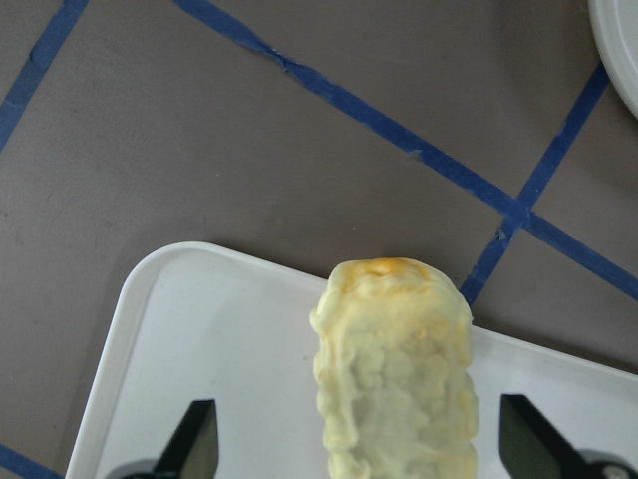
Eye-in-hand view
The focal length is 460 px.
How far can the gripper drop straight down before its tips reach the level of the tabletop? 72 mm
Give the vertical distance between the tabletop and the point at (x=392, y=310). 49 mm
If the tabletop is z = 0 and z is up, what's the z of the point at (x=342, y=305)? 45 mm
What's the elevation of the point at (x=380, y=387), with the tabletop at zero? 48 mm
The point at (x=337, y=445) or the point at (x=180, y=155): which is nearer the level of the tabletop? the point at (x=180, y=155)
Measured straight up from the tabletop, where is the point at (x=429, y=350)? 50 mm
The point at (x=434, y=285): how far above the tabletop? 45 mm
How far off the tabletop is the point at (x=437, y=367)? 50 mm
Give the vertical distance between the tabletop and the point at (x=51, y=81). 0 mm
